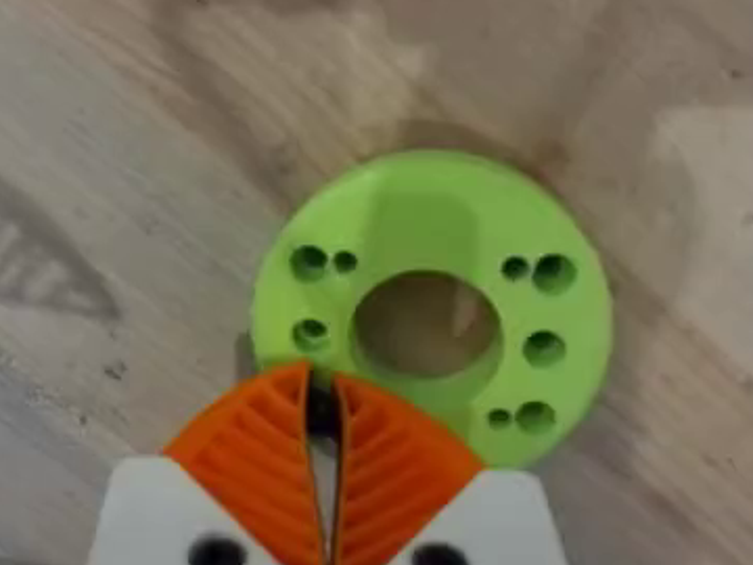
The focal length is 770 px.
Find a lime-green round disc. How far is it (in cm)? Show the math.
Location: (438, 212)
Opposite edges: (288, 225), (605, 361)
Apparent span = √((605 - 288)² + (361 - 225)²) = 345 px
Actual span ≈ 8.3 cm
Depth = focal length × actual span / apparent span = 770 × 8.3 / 345 = 18.5 cm
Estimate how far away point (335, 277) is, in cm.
18.5
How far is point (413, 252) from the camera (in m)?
0.182
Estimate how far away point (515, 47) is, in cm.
17.8
